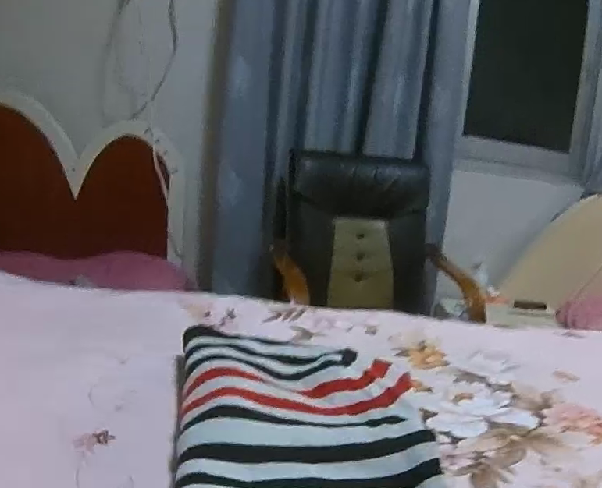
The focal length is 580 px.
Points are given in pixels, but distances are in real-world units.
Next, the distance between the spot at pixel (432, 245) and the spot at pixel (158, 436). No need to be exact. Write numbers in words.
One hundred forty-four centimetres
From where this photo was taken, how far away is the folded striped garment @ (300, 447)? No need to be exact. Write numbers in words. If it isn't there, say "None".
Forty-six centimetres
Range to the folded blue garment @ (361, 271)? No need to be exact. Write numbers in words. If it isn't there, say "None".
None
